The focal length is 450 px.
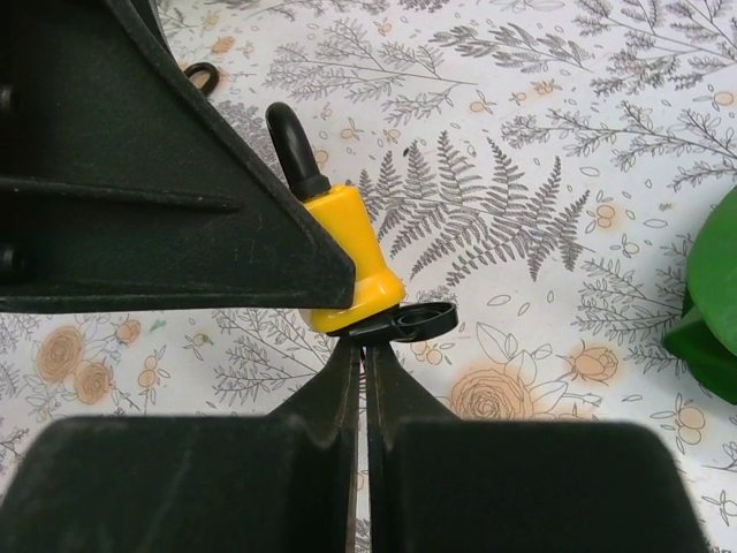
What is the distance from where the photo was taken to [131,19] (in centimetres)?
8.4

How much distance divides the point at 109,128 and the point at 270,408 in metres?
0.195

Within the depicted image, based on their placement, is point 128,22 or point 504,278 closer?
point 128,22

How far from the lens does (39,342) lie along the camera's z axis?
1.055 feet

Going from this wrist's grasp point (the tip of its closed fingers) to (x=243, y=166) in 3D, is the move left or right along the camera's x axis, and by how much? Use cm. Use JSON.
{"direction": "left", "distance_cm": 2.7}

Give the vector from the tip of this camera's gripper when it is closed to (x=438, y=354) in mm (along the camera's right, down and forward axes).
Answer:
(38, 20, 93)

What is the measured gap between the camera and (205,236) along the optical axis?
0.335 ft

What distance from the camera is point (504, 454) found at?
3.2 cm

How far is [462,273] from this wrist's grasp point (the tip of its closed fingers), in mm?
120

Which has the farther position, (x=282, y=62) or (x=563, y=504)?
(x=282, y=62)

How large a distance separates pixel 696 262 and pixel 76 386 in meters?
0.356

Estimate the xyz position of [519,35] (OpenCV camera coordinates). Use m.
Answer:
(0.101, -0.165, 0.301)

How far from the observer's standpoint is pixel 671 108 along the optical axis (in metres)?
0.254

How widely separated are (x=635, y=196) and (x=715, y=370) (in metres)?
0.099

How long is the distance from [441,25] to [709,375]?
0.905ft

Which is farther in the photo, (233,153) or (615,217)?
(615,217)

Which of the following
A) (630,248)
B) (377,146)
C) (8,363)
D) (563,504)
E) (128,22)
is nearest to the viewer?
(563,504)

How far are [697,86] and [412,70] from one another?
0.171 m

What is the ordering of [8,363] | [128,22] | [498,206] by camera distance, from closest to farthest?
[128,22] → [498,206] → [8,363]

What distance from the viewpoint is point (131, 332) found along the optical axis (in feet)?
0.992

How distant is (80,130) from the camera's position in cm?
9.0

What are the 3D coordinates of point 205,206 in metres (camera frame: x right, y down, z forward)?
(-0.036, -0.017, 0.100)

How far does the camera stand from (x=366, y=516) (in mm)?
61

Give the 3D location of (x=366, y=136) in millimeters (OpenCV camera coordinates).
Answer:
(-1, -98, 306)

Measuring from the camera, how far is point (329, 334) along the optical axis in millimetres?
126

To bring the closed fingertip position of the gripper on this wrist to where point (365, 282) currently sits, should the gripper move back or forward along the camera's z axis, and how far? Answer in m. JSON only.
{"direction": "back", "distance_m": 0.029}
